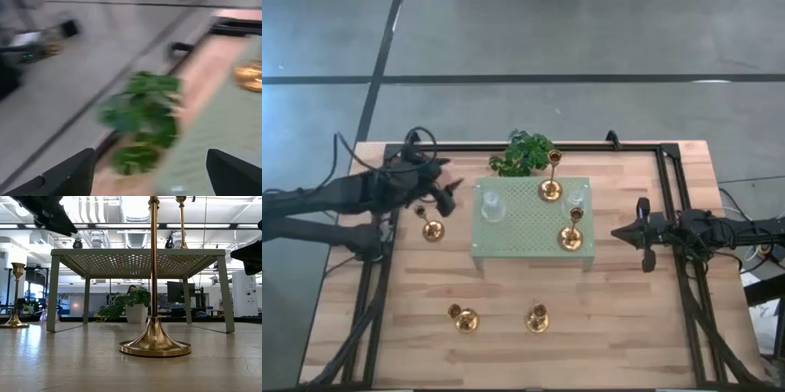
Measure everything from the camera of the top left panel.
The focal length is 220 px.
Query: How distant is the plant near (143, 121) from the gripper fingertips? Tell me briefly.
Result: The plant near (143, 121) sits 26.1 centimeters from the gripper's fingertips.
